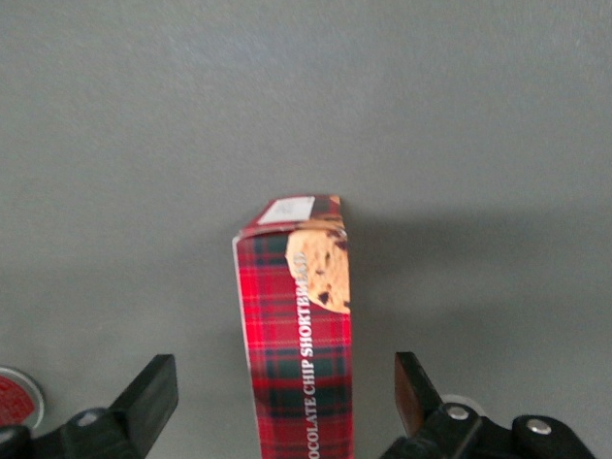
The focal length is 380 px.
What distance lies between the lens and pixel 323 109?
0.649 feet

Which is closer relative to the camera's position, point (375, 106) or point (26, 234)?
point (375, 106)

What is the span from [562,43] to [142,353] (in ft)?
0.947

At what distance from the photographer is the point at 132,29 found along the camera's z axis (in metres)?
0.192

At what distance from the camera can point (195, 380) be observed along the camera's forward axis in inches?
9.20

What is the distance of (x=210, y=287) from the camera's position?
0.723 feet

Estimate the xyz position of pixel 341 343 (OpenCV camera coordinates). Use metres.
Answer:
(0.013, 0.040, 0.130)

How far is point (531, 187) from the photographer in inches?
7.98

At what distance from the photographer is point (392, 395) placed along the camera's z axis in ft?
0.759

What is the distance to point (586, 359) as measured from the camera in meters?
0.222

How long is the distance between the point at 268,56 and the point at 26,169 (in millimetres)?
147

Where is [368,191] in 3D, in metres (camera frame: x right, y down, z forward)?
(0.034, -0.021, 0.206)

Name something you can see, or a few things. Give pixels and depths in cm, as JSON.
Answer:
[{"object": "red cookie box", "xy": [299, 326], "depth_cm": 13.0}]

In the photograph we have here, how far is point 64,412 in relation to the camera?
0.795 ft

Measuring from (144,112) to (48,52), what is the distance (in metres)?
0.055

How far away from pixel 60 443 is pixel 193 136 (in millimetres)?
149

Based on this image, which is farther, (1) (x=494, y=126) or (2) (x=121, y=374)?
(2) (x=121, y=374)

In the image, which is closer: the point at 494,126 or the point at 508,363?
the point at 494,126
